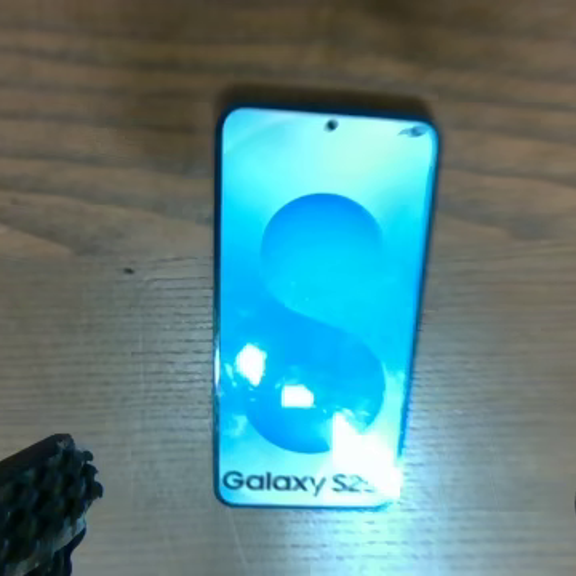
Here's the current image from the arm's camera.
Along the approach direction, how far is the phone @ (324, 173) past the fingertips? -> 0.101 m
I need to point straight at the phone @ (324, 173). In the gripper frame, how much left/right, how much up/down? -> left: 0.005 m, up: 0.030 m
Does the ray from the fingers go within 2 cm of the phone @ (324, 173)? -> nope
